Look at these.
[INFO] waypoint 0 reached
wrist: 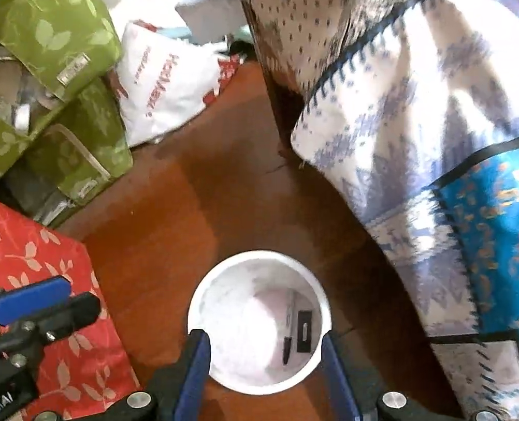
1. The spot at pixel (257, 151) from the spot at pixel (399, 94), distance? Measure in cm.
54.1cm.
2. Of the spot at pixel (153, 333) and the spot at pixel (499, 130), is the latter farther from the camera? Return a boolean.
False
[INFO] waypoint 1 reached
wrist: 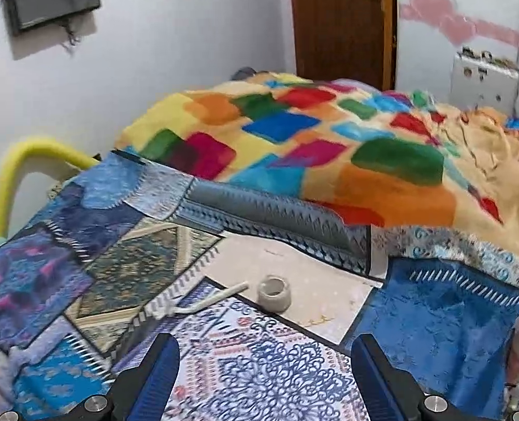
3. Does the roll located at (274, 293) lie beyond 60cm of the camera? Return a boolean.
False
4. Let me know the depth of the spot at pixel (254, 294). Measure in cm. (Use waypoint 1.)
37.2cm.
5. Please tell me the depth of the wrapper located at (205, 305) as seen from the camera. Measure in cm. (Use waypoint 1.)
36.1cm.
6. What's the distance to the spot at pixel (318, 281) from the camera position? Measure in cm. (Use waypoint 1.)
37.8cm.
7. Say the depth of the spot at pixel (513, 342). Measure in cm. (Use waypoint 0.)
14.7cm.
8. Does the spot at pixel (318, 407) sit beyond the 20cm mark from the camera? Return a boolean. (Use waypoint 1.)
True
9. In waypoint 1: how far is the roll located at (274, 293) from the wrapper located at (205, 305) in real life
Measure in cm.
8.3cm.
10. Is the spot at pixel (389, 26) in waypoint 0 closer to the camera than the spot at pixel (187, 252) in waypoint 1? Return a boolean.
True
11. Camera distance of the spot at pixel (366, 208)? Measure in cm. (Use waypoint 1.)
44.4cm.
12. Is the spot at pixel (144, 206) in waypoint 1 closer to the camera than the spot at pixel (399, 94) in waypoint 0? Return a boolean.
False
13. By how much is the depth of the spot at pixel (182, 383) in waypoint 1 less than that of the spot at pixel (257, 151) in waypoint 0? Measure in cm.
44.0cm.
